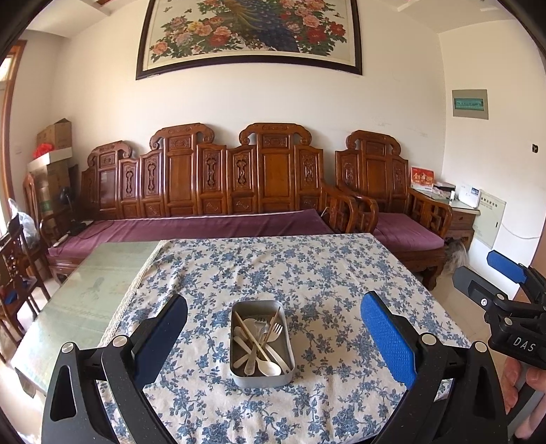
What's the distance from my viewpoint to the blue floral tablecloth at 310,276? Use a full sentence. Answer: The blue floral tablecloth at 310,276 is at a depth of 67.6 cm.
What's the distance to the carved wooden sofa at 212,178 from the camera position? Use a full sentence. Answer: In this image, the depth of the carved wooden sofa at 212,178 is roughly 149.0 cm.
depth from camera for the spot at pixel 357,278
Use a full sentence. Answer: The spot at pixel 357,278 has a depth from the camera of 66.1 cm.
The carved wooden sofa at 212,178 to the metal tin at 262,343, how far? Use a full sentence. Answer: distance from the carved wooden sofa at 212,178 to the metal tin at 262,343 is roughly 128.6 cm
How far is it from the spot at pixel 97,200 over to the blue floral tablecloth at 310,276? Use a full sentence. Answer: The 3D distance between the spot at pixel 97,200 and the blue floral tablecloth at 310,276 comes to 184.9 cm.
